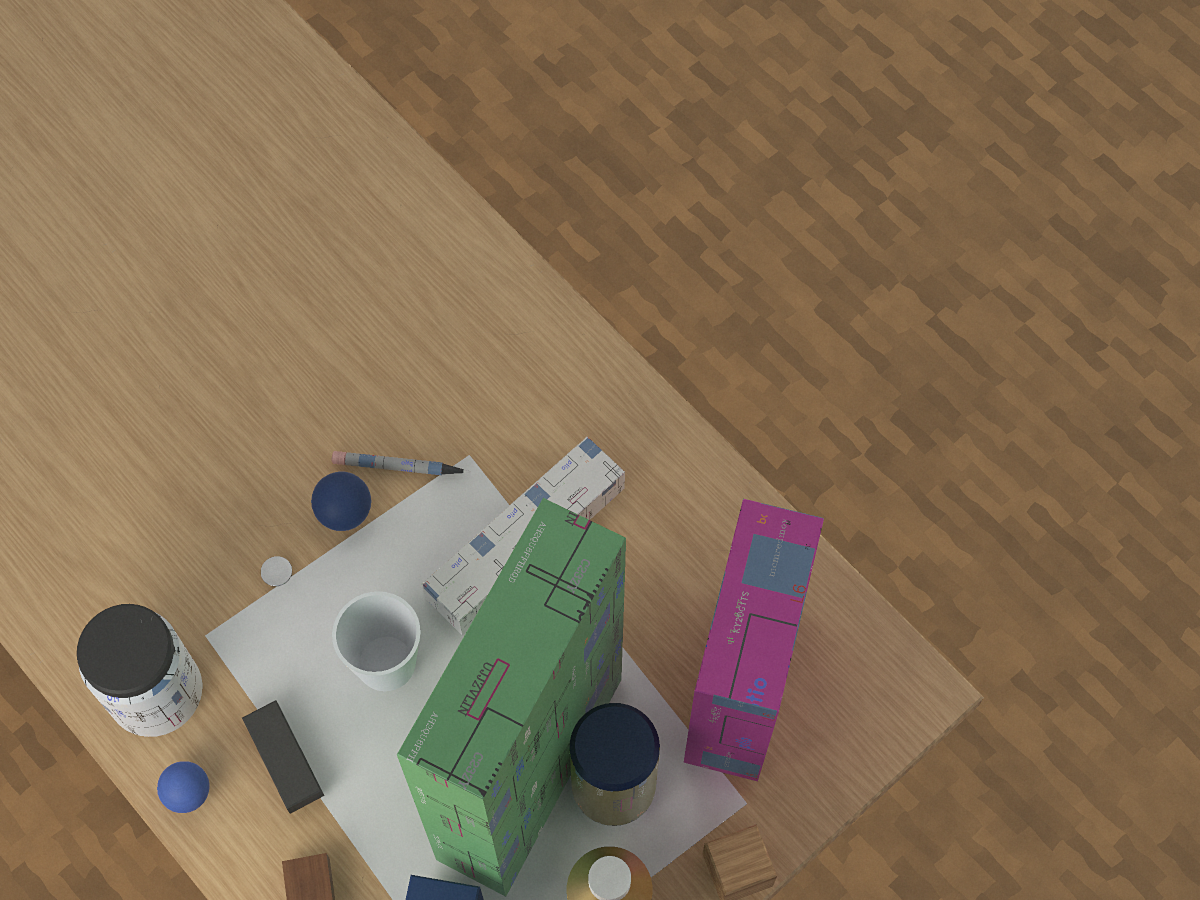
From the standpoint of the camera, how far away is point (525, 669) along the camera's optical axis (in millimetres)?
1244

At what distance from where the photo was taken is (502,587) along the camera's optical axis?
1.266m

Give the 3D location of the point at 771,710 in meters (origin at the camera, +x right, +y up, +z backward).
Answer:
(0.119, -0.181, -1.360)

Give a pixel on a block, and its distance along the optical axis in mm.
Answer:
(739, 864), 1477 mm

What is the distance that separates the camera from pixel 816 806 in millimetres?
1537

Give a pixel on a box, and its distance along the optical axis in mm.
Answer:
[518,696], 1237 mm

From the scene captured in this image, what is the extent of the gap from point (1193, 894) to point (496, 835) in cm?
108.6

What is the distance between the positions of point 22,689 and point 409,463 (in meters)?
0.797

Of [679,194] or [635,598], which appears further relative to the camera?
[679,194]

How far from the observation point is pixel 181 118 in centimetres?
178.8

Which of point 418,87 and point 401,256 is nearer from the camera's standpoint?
point 401,256

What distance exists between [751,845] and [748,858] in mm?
10

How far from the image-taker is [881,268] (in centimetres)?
242.3

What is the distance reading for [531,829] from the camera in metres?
1.473

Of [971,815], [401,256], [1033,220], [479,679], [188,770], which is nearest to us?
[479,679]

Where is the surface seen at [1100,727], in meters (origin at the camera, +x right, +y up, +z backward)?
(0.559, -0.310, -2.192)

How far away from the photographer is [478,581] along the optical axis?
157.0 centimetres

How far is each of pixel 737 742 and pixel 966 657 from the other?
83.1 cm

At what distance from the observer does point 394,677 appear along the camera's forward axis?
4.998ft
